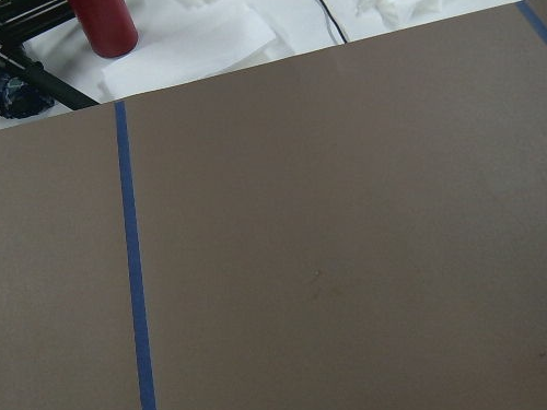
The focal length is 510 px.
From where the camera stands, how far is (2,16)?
0.62 metres

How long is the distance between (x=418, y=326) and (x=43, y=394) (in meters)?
0.27

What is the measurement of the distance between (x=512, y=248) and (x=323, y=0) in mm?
462

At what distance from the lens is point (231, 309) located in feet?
1.20

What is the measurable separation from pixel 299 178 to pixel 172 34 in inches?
14.69

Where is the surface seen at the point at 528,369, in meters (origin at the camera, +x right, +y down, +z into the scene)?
(0.164, 0.105, 0.324)

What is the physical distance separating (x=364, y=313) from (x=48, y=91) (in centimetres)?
45.5

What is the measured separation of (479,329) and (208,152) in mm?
257

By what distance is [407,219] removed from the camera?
39.1 cm

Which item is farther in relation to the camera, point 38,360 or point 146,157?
point 146,157

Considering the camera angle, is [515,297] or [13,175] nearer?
[515,297]

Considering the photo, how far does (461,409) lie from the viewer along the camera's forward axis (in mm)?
315

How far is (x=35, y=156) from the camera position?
46.5 cm

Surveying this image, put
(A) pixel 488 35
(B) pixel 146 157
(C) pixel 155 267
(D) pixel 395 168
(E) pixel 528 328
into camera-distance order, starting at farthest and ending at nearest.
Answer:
(A) pixel 488 35
(B) pixel 146 157
(D) pixel 395 168
(C) pixel 155 267
(E) pixel 528 328

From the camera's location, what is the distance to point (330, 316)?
35.6cm

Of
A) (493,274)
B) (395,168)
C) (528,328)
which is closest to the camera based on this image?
(528,328)

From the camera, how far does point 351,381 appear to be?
331 mm

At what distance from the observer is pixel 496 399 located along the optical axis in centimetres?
31.6

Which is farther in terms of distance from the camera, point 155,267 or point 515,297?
point 155,267

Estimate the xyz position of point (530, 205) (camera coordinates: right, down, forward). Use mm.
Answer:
(194, 0, 386)

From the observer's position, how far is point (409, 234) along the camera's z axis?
15.11 inches

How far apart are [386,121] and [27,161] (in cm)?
32.4

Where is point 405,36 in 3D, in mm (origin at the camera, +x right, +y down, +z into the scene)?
(126, -160, 494)
